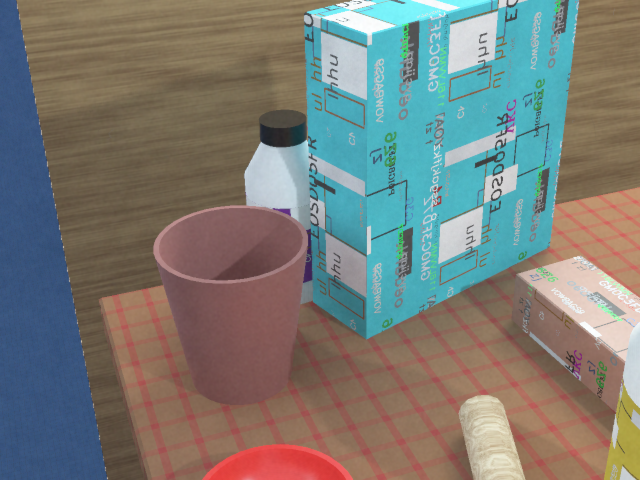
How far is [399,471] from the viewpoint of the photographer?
47.8 cm

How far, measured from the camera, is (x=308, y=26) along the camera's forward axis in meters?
0.517

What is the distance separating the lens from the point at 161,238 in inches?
20.13

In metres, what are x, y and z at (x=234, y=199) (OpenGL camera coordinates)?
(-0.093, 0.044, -0.996)

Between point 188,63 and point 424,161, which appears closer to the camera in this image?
point 424,161

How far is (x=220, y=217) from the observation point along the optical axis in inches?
21.32

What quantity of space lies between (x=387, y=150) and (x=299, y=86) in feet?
1.494

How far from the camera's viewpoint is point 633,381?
36.5cm

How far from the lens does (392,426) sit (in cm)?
50.8

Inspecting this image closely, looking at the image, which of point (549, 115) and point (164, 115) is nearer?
point (549, 115)

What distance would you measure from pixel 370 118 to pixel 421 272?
12.6cm

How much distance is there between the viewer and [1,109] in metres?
2.892

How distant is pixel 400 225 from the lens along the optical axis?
0.555m

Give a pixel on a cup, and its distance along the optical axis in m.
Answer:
[239,314], 0.484 m

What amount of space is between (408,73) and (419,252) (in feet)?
0.400

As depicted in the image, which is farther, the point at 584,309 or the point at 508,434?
the point at 584,309

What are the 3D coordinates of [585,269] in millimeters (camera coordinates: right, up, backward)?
(167, -19, -576)

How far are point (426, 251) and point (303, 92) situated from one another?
426 mm
